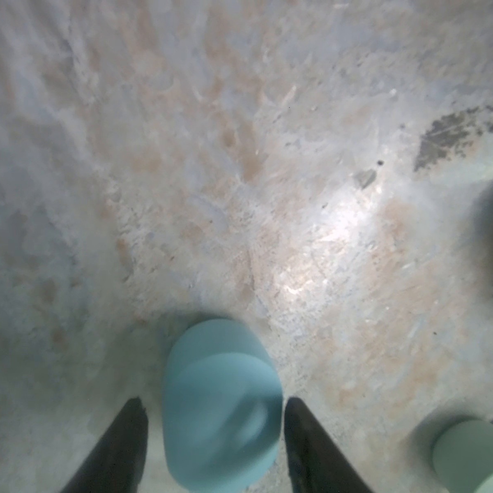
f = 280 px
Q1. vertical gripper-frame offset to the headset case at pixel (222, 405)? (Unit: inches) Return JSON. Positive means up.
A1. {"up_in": 0.5}

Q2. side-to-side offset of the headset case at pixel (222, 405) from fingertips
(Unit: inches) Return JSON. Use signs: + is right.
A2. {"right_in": 0.1}

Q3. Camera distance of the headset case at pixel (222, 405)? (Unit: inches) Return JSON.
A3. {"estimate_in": 3.3}

